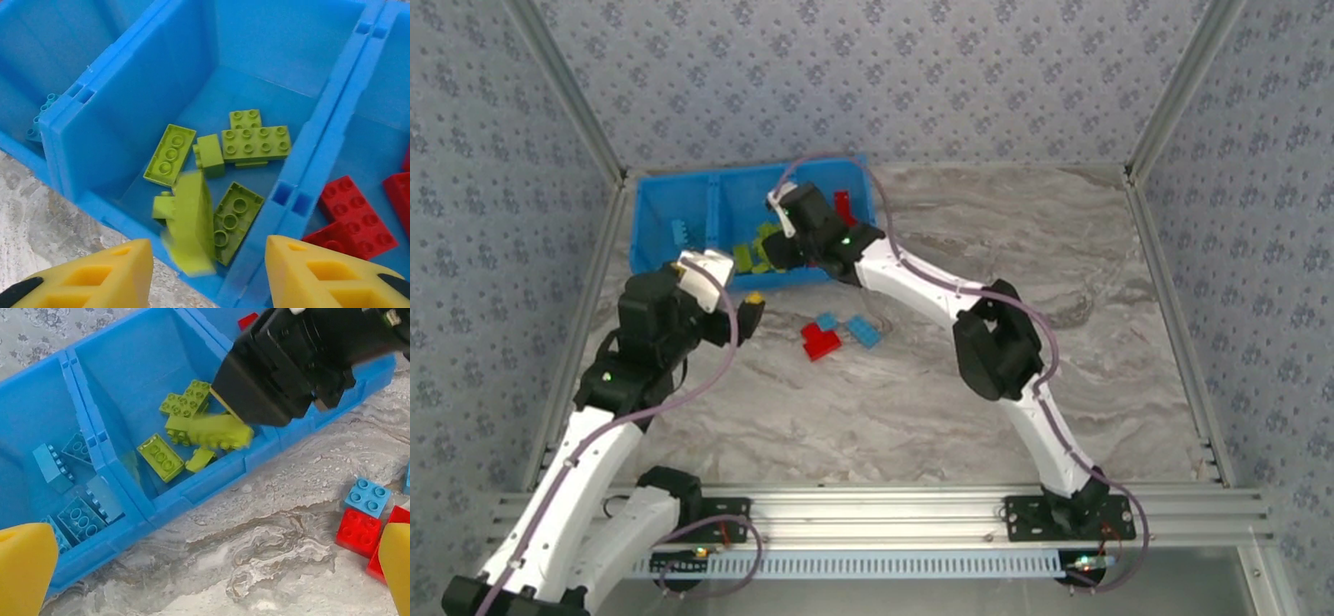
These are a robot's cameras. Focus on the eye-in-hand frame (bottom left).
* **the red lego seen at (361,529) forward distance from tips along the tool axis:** 15.4cm
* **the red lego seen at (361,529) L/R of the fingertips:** right
